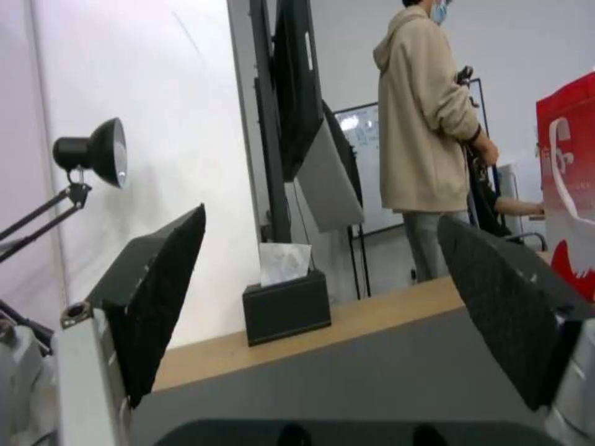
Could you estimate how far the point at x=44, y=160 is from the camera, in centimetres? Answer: 81.1 centimetres
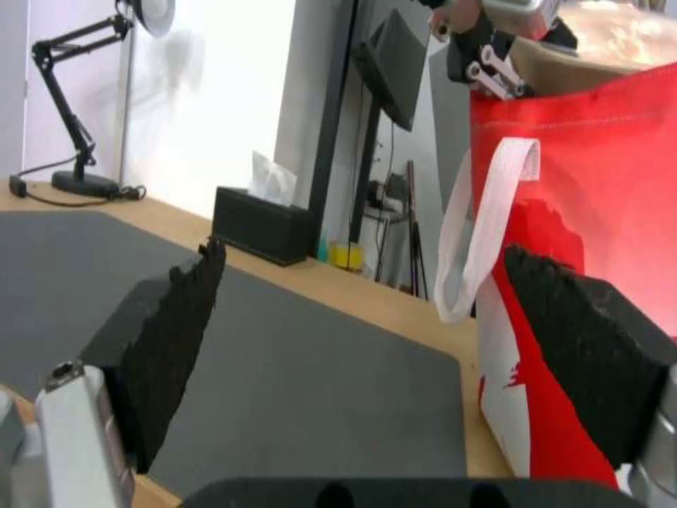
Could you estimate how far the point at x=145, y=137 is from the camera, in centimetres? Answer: 105.9 centimetres
